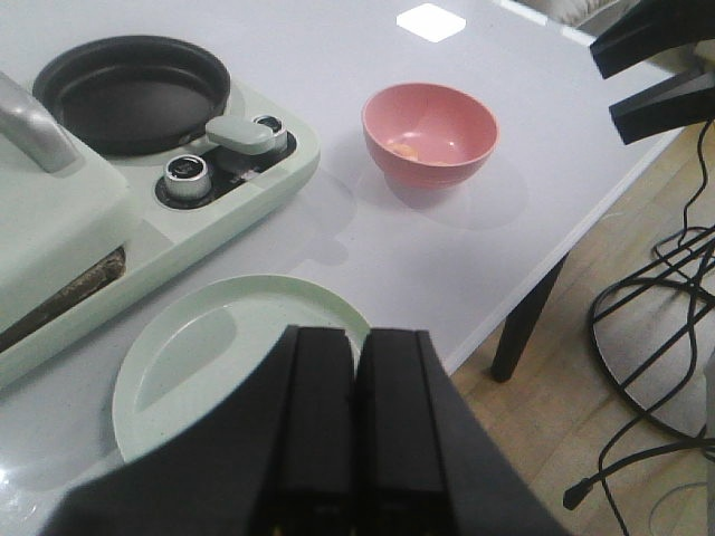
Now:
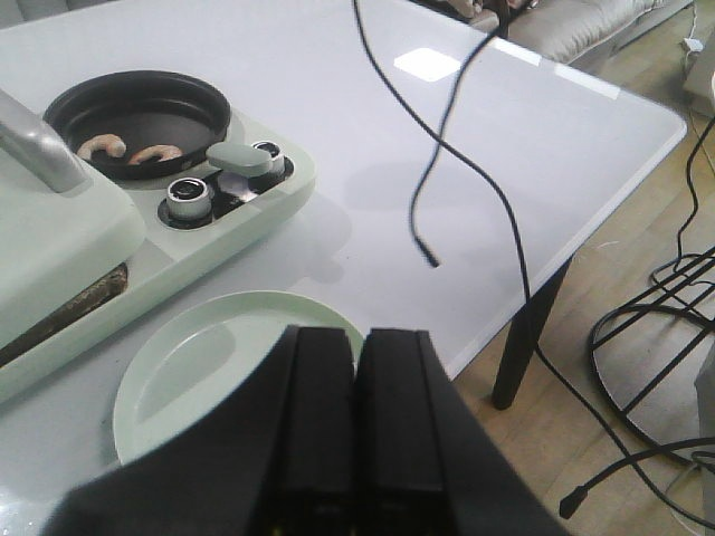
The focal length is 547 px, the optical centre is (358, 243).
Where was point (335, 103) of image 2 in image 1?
[339, 72]
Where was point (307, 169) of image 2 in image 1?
[311, 145]
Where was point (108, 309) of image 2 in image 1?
[105, 295]
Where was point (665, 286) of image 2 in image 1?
[668, 260]
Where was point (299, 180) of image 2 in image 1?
[303, 157]
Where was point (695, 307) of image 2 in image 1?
[697, 281]
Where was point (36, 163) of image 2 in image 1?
[25, 141]
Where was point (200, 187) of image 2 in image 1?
[199, 164]
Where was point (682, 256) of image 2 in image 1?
[687, 228]
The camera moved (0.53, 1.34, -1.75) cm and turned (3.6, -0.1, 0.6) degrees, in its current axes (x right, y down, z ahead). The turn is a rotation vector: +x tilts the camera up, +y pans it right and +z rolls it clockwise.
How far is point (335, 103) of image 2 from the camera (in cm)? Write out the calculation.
Match in image 1: (339, 72)
Lens distortion: small
Corrected for the turn = (339, 72) rotated by (-3.6, 0.1, -0.6) degrees = (339, 109)
Parallax in y = 109 - 103 = 6 px, too small to triangulate
Depth ≈ 72.2 cm
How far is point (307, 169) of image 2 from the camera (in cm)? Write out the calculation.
Match in image 1: (311, 145)
Lens distortion: small
Corrected for the turn = (311, 145) rotated by (-3.6, 0.1, -0.6) degrees = (312, 181)
Parallax in y = 181 - 169 = 12 px
Pixels from centre = 181 - 243 = -62 px
Depth = (focal length · move down - pixels from centre · move ahead) / parallax = (547 · 1.34 - (-62) · (-1.75)) / 12 = (732.98 - 108.5) / 12 = 624.48 / 12 = 52.0 cm
